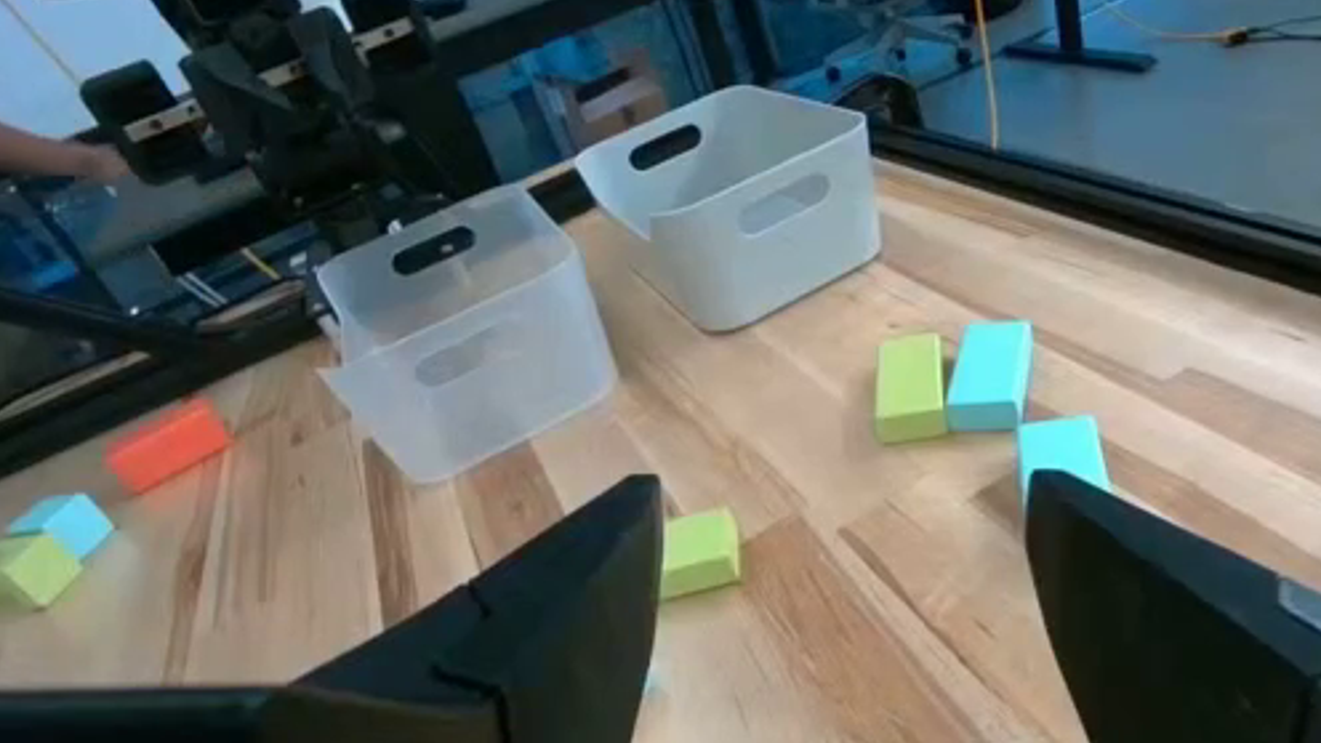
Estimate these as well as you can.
Input: If something struck the cyan cube located at (67, 517) on its left as seen in the photo, would the cyan cube located at (67, 517) move toward the middle or the edge of the frame?
Output: The middle.
Input: If the small green cube located at (699, 539) should be pushed away from the long green block located at (912, 360), do the fingers go on its left or right side in the camera image?
Output: Right.
Input: Which direction, right or left, would you tug the cyan cube located at (67, 517) to get it nearer the middle of the image?
Output: Right.
